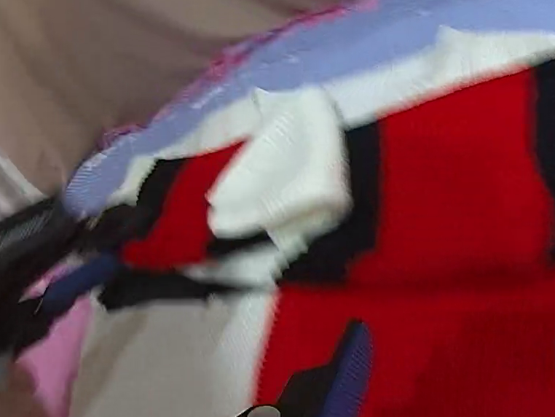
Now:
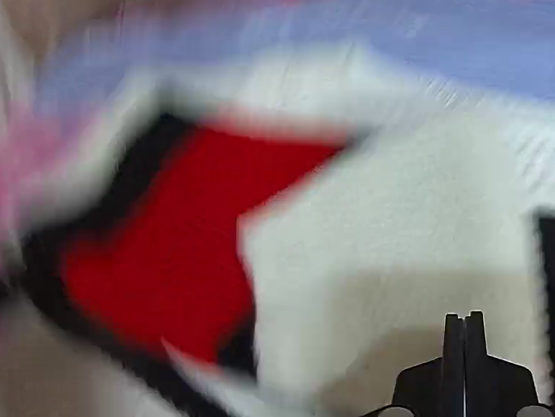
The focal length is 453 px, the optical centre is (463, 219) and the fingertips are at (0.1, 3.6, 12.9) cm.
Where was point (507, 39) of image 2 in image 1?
[349, 42]
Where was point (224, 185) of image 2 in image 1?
[197, 181]
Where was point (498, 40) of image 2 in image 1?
[343, 46]
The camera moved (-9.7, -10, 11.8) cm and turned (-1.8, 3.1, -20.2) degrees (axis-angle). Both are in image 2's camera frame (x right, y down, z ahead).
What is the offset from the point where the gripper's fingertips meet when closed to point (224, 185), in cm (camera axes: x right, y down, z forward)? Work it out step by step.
Same point in image 1: (197, 181)
Lens distortion: too large to triangulate
Depth by eye ≈ 21.4 cm
Right of the camera ≈ -12.6 cm
Down from the camera ≈ -1.8 cm
Offset = (right, down, depth) - fingertips = (-12.6, -1.8, 21.4) - (0.1, 3.6, 12.9) = (-12.7, -5.4, 8.5) cm
Would closing now pinch that exact spot? no
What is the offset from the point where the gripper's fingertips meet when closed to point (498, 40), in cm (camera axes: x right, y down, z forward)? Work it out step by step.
Same point in image 1: (343, 46)
Lens distortion: too large to triangulate
Depth by eye ≈ 29.0 cm
Right of the camera ≈ 2.4 cm
Down from the camera ≈ -12.2 cm
Offset = (right, down, depth) - fingertips = (2.4, -12.2, 29.0) - (0.1, 3.6, 12.9) = (2.3, -15.8, 16.1) cm
Would closing now pinch that exact spot? no
